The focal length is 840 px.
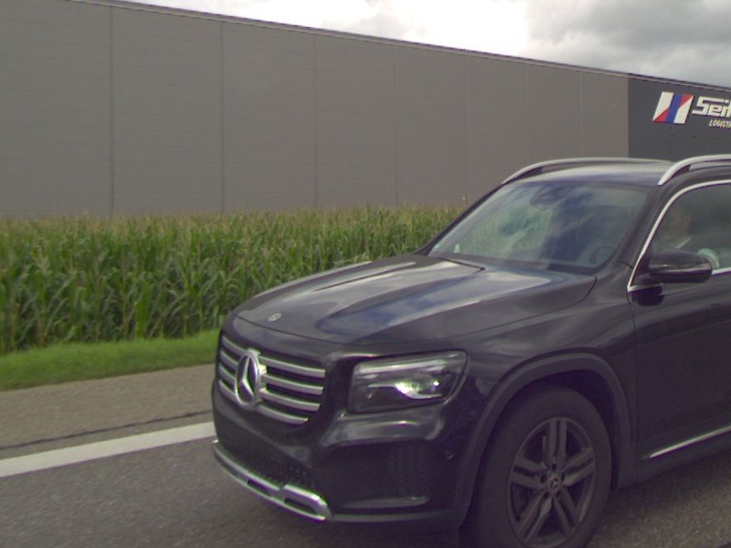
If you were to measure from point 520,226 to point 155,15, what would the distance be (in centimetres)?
5595

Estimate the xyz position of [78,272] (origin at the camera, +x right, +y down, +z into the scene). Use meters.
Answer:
(-4.46, -0.07, 14.09)

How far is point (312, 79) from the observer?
207 feet

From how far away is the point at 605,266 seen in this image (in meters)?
5.70

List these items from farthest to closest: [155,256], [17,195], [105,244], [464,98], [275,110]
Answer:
[464,98] > [275,110] > [17,195] > [155,256] > [105,244]

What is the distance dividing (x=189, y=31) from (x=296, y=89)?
867 centimetres

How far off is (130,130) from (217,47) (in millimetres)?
8262

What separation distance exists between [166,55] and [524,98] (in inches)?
1297

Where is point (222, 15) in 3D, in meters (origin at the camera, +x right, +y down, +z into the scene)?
(-9.83, -17.46, 58.99)

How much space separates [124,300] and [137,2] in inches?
1872

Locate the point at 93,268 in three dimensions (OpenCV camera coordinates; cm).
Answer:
(-420, -12, 1395)

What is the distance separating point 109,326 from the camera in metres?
12.8

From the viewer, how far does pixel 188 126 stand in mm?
58345

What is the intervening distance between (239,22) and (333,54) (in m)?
7.80

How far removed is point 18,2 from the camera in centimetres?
5236

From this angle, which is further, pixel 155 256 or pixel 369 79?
pixel 369 79

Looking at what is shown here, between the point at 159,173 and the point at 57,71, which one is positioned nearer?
the point at 57,71

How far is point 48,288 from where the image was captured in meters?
12.1

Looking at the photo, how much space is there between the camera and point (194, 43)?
58.1m

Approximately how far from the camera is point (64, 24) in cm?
5375

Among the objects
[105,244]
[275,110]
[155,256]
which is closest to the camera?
[105,244]

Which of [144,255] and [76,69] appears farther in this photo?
[76,69]

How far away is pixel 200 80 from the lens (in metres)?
58.6
